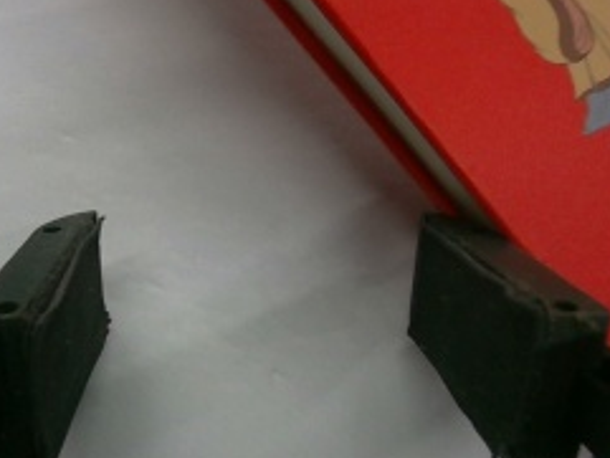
Checking: how far is the spot at pixel (302, 89) from my camera right now?
143 mm
What's the range from the camera to the spot at pixel (99, 153)?
118 mm
I want to know how far the spot at pixel (224, 201) is from the spot at pixel (99, 153).
30 mm
Is the spot at pixel (510, 183) further back in the scene than the spot at pixel (102, 44)?
Nope
Need the closer of the spot at pixel (77, 31) and the spot at pixel (193, 335) to the camera.
The spot at pixel (193, 335)
How far is the spot at pixel (224, 201) from me, looking through this camera?
122 mm
